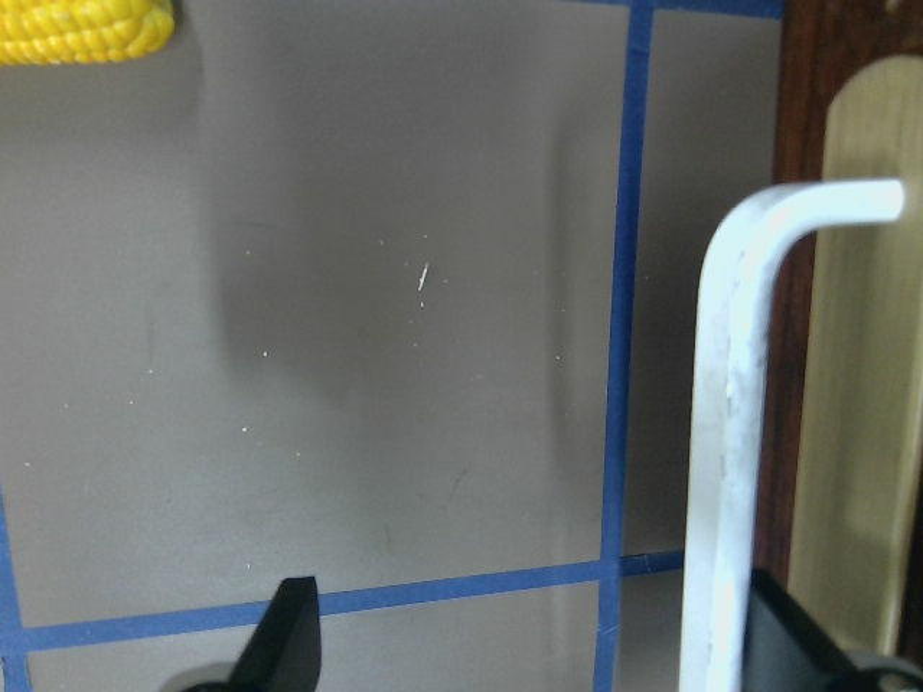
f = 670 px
(1) If this photo were flipped vertically, top to bottom, would the white bent handle at (721,434) be on the left or right side of the yellow corn at (80,29)?
A: left B: right
Solution: B
(2) From the wrist camera's view, which side of the yellow corn at (80,29) faces toward the gripper: left or right?
A: right B: left
Solution: A
(3) Of the right or left border of the picture, which does the white bent handle at (721,434) sit nearer to?
A: right B: left
Solution: A
